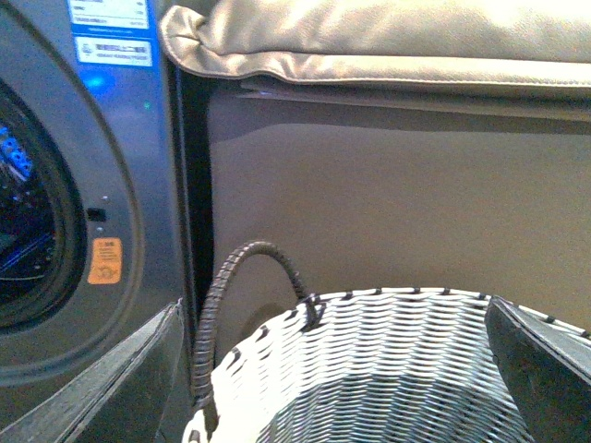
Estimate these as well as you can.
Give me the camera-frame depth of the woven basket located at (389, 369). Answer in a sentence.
The depth of the woven basket located at (389, 369) is 42.9 cm.
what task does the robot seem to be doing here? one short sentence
It looks like a laundry task, with the gripper at a basket near a washing machine.
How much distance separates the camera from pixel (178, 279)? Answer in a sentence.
Pixel (178, 279) lies at roughly 42.0 cm from the camera.
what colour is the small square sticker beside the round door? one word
orange
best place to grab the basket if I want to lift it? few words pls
by its looped handle
